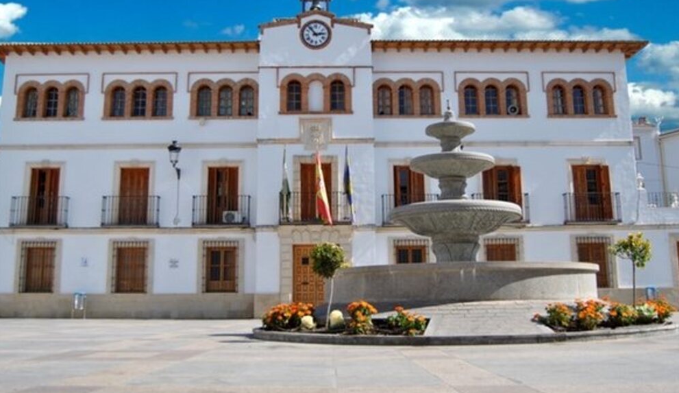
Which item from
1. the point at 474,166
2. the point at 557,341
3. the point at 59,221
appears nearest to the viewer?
the point at 557,341

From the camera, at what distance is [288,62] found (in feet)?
80.9

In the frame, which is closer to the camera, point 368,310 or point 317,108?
point 368,310

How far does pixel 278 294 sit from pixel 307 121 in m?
6.16

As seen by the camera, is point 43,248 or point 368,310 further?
point 43,248

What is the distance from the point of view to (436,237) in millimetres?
15069

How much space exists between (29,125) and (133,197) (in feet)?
16.0

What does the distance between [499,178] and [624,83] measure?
6195 mm

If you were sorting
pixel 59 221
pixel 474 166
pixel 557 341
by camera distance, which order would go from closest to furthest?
1. pixel 557 341
2. pixel 474 166
3. pixel 59 221

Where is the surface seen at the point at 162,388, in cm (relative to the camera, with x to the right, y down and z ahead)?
(-170, 184, 663)

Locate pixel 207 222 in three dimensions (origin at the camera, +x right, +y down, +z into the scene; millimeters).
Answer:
(-4697, 924, 24400)

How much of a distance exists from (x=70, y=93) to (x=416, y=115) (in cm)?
1297

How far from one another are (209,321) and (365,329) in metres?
11.4

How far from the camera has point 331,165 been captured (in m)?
24.2

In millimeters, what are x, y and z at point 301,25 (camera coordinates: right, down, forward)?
(-1373, -6237, 24873)

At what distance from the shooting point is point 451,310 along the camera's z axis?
12.5 m

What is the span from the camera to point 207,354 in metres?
10.1

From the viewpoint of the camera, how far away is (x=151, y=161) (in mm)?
24740

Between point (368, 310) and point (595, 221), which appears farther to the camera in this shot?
point (595, 221)

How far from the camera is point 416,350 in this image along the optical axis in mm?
10577

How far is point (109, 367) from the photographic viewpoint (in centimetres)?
848

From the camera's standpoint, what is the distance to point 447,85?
83.5 feet

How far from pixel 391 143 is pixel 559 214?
6529 mm
